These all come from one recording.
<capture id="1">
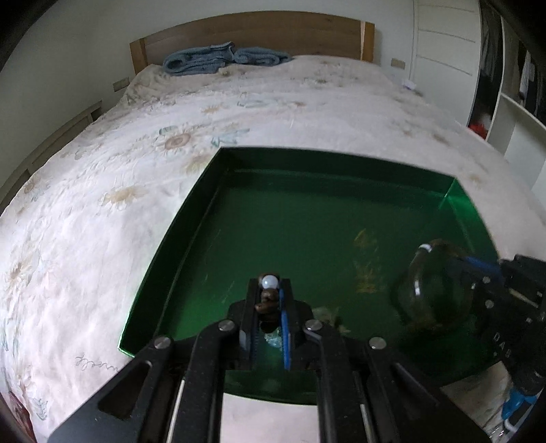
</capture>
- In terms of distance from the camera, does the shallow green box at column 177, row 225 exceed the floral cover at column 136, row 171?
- No.
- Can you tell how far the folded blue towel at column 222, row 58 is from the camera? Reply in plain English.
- The distance between the lens and the folded blue towel at column 222, row 58 is 33.9 inches.
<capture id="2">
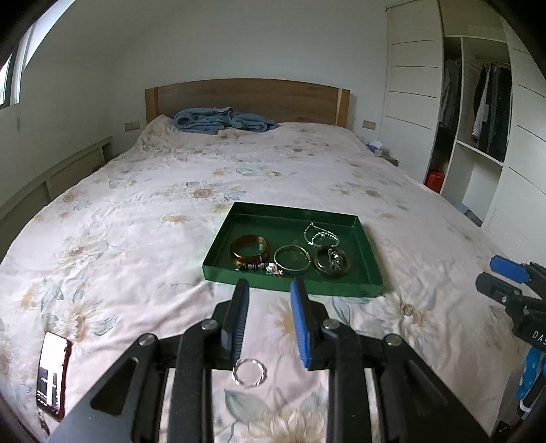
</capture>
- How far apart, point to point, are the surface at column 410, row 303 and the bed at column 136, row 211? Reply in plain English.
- The distance separating the surface at column 410, row 303 and the bed at column 136, row 211 is roughly 26.4 inches.
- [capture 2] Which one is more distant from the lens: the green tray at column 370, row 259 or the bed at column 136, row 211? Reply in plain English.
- Measured from the camera, the farther of the green tray at column 370, row 259 and the bed at column 136, row 211 is the bed.
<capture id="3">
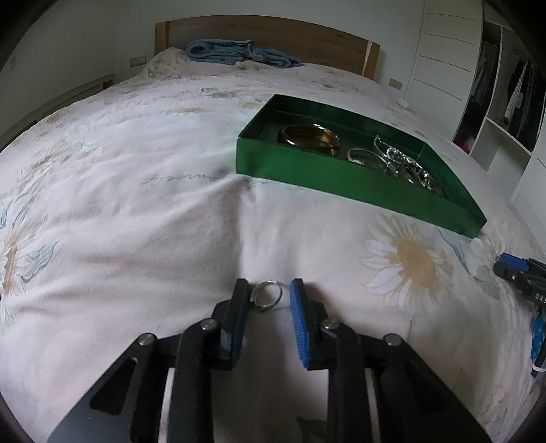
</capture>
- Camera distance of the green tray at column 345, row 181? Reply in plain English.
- The image puts the green tray at column 345, row 181 at a depth of 6.4 inches.
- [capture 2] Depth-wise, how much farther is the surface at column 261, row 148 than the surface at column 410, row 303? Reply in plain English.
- Taking the surface at column 410, row 303 as the reference, the surface at column 261, row 148 is farther away by 32.2 inches.
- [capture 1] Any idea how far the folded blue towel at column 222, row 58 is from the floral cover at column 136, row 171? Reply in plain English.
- A string stretched from the folded blue towel at column 222, row 58 to the floral cover at column 136, row 171 would measure 41.7 inches.
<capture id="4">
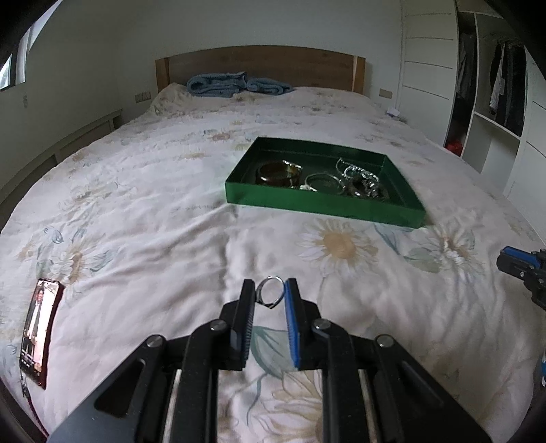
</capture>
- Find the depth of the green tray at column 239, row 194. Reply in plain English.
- The range from the camera to the green tray at column 239, row 194 is 11.1 inches.
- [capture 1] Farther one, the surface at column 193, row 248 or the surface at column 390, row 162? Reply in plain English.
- Between the surface at column 193, row 248 and the surface at column 390, row 162, the one lying at greater depth is the surface at column 390, row 162.
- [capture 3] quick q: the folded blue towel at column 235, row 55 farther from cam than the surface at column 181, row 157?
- Yes.
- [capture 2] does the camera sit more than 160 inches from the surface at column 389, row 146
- No.
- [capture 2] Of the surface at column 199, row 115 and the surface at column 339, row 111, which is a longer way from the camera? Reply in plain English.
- Between the surface at column 199, row 115 and the surface at column 339, row 111, the greater distance from the camera belongs to the surface at column 339, row 111.
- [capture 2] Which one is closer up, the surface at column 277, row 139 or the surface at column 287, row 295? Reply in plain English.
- Between the surface at column 277, row 139 and the surface at column 287, row 295, the one more in the foreground is the surface at column 287, row 295.
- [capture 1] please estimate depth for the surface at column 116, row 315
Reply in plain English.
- The surface at column 116, row 315 appears at a camera distance of 4.9 inches.
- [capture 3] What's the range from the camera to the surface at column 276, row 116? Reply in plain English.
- The depth at the surface at column 276, row 116 is 11.5 inches.
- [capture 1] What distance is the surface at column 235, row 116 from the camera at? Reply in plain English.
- The image puts the surface at column 235, row 116 at a depth of 15.1 inches.
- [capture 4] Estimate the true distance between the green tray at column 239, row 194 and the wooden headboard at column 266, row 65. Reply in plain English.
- The wooden headboard at column 266, row 65 lies at a distance from the green tray at column 239, row 194 of about 65.3 inches.
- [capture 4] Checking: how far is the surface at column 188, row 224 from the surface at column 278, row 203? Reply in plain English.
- The surface at column 278, row 203 lies at a distance from the surface at column 188, row 224 of about 4.8 inches.
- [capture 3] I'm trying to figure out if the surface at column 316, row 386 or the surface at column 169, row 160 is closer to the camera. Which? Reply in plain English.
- Comparing the surface at column 316, row 386 with the surface at column 169, row 160, the nearer to the camera is the surface at column 316, row 386.
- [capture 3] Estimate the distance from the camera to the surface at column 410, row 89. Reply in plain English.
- The distance between the lens and the surface at column 410, row 89 is 54.7 inches.
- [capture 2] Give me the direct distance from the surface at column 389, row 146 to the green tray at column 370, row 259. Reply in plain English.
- Measured in 3D, the distance from the surface at column 389, row 146 to the green tray at column 370, row 259 is 79.5 inches.
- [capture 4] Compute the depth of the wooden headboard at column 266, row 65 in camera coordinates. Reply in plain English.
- In camera coordinates, the wooden headboard at column 266, row 65 has a depth of 52.1 inches.
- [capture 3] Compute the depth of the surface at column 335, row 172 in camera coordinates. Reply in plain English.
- Measured from the camera, the surface at column 335, row 172 is 6.2 inches away.
